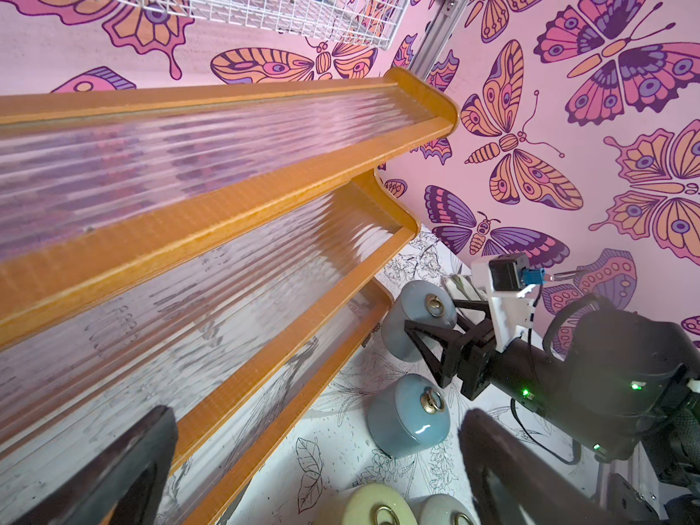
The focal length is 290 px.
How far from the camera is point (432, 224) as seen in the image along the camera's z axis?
834 millimetres

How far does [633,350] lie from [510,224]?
1.678 ft

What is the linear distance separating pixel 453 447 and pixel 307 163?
43.7 cm

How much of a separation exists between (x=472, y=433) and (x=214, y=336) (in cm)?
36.0

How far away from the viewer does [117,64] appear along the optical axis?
0.30m

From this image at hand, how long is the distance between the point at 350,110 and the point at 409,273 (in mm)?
400

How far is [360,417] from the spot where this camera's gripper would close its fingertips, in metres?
0.34

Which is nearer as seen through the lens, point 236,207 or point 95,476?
point 95,476

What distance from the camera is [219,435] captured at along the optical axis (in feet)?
1.04

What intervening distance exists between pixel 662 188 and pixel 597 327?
45.5 centimetres

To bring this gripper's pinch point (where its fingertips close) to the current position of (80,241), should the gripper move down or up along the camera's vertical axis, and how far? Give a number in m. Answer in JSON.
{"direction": "up", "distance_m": 0.056}

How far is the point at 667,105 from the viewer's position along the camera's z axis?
508mm

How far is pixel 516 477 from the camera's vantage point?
82 mm

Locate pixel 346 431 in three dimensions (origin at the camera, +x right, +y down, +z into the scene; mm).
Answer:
(-6, 204, 383)

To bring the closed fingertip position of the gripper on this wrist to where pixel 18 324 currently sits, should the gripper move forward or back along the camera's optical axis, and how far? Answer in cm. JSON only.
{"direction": "back", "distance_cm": 2.1}

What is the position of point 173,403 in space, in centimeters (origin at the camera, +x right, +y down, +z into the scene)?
(-19.9, 14.8, 31.3)

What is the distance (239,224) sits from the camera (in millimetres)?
131

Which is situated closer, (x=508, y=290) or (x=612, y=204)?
(x=508, y=290)

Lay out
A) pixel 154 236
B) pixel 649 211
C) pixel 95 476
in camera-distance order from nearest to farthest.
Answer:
1. pixel 95 476
2. pixel 154 236
3. pixel 649 211

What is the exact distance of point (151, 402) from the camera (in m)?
0.30

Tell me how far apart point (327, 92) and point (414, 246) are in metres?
0.46

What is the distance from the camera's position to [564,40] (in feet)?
1.81

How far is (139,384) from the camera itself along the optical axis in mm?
308

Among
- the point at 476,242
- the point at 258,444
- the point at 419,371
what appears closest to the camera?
the point at 258,444

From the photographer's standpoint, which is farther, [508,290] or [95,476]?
[508,290]

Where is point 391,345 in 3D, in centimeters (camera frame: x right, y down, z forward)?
(5.8, 11.3, 44.0)

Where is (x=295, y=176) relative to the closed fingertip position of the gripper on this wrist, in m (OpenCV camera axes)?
(-0.022, -0.095, 0.069)
